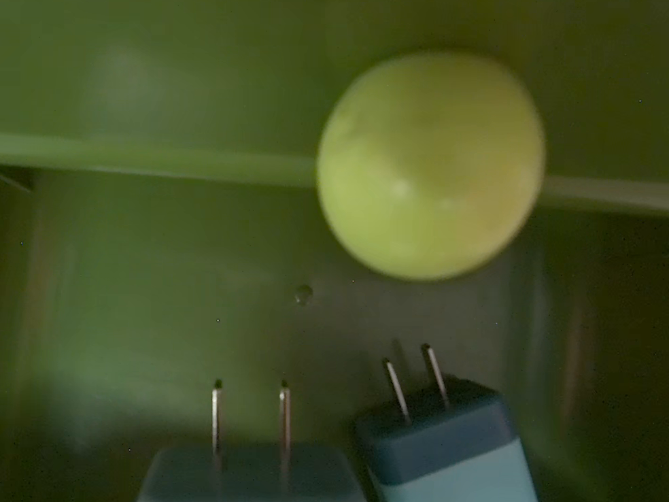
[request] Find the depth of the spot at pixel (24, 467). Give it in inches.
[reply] It's 5.2 inches away.
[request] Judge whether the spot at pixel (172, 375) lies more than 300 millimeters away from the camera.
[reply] no
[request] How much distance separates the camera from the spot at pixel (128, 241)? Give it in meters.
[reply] The camera is 0.151 meters from the spot at pixel (128, 241).
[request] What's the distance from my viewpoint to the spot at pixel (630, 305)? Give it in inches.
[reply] That's 5.9 inches.
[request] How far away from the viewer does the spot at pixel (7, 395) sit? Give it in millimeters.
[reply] Close to 130 millimeters.
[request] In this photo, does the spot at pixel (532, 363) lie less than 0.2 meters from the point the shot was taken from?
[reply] yes
